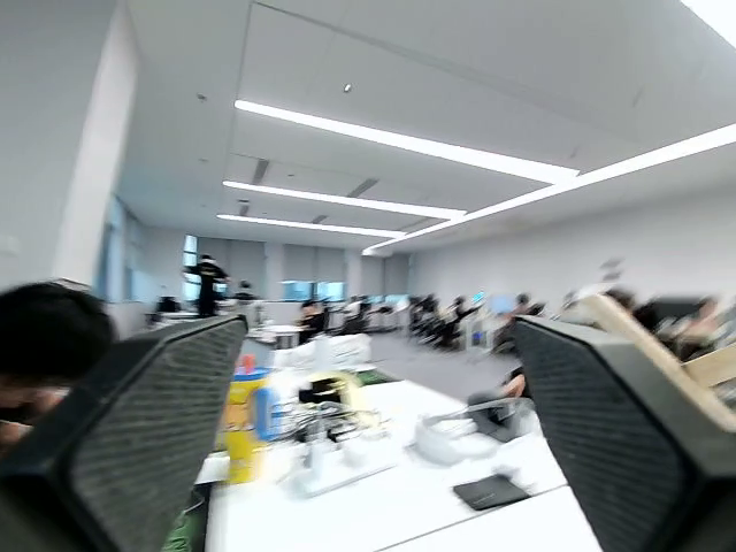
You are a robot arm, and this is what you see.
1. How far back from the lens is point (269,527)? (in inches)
21.1 in
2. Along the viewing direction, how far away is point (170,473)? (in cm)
6.6 cm
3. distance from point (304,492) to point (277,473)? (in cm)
9.6 cm
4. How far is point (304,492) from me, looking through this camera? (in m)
0.629 m
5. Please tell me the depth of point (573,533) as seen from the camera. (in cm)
51.9 cm
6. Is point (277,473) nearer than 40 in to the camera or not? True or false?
true
